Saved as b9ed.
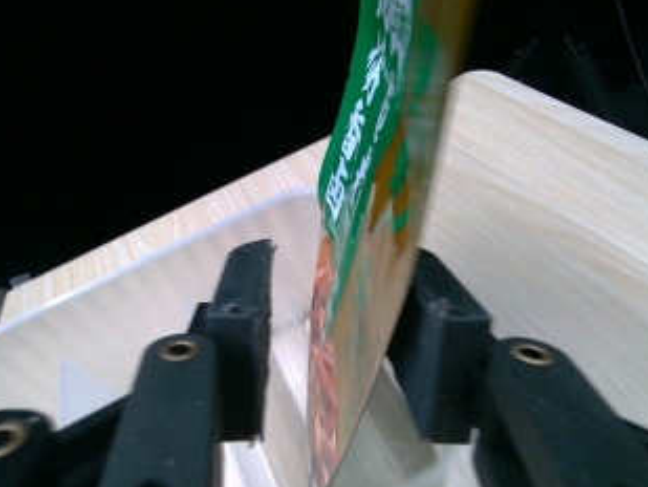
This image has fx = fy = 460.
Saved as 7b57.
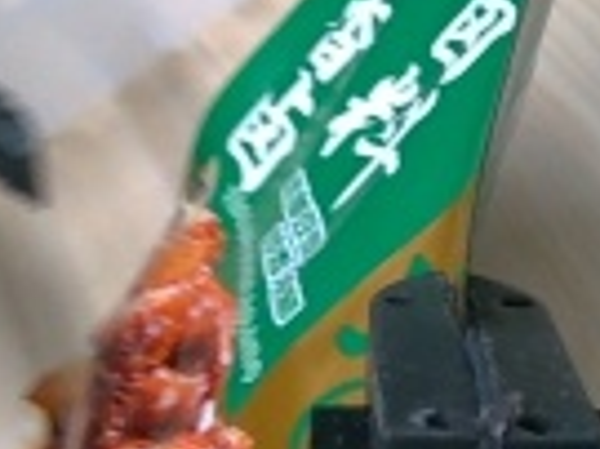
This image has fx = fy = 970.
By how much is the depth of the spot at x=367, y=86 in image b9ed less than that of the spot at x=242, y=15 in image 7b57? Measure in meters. 0.164 m.
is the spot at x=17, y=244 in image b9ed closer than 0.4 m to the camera No.
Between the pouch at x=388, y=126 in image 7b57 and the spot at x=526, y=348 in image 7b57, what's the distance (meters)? 0.070 m.
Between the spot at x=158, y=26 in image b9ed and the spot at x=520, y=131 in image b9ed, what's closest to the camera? The spot at x=520, y=131 in image b9ed.
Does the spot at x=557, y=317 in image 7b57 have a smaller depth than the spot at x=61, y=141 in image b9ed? Yes.
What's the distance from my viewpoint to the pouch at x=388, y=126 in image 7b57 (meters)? 0.154 m.
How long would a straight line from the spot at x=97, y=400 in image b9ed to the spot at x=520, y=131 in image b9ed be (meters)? 0.376 m.
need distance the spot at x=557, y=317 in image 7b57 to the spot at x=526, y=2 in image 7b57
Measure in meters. 0.117 m.
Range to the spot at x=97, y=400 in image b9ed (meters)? 0.269 m.
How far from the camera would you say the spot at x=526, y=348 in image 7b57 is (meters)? 0.091 m.
